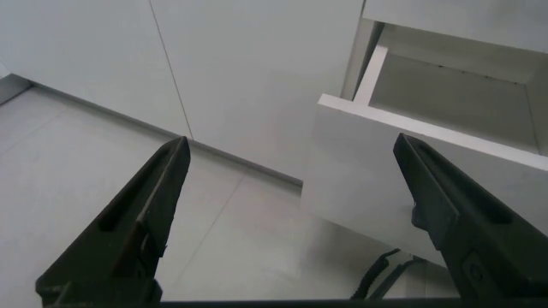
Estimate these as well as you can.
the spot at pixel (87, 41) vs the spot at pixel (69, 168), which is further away the spot at pixel (69, 168)
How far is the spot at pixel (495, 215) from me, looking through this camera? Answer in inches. 3.2 inches
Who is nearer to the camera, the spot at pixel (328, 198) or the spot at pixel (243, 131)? the spot at pixel (328, 198)
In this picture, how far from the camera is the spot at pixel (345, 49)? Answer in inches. 17.4 inches
